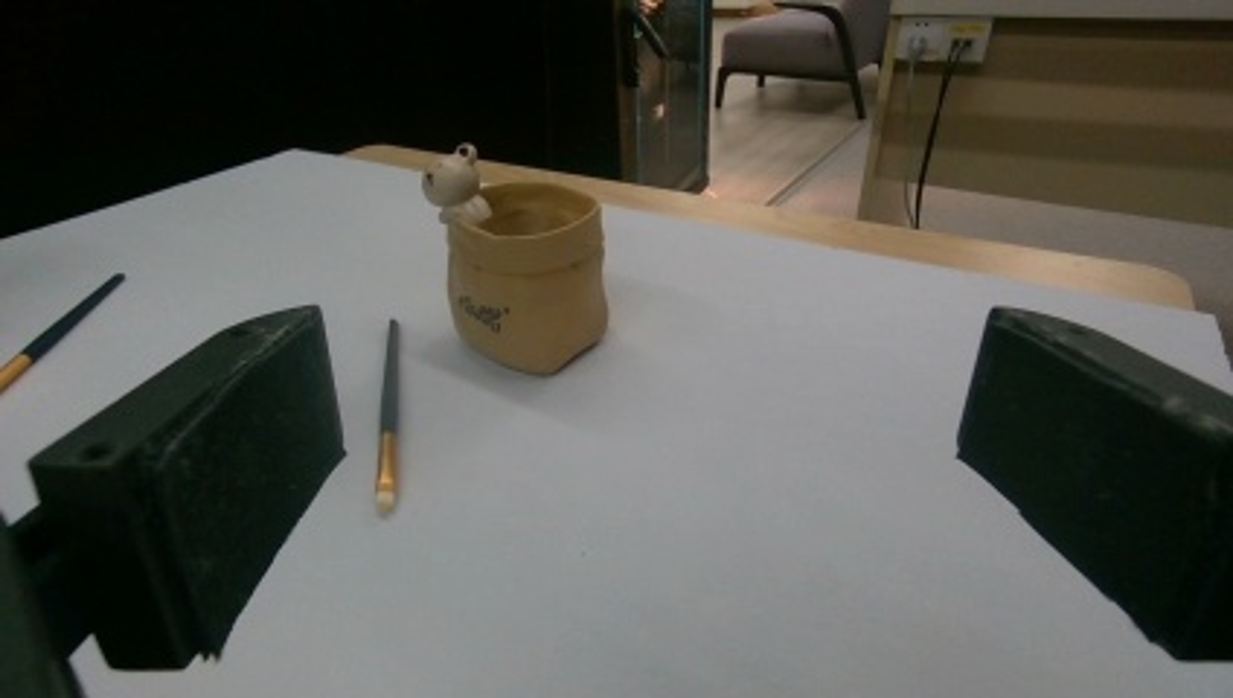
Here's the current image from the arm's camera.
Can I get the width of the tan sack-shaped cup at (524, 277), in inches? Maybe 3.2 in.
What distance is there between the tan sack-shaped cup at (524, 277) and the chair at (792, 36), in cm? Close to 322.4 cm.
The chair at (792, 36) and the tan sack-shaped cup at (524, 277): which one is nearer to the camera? The tan sack-shaped cup, it seems.
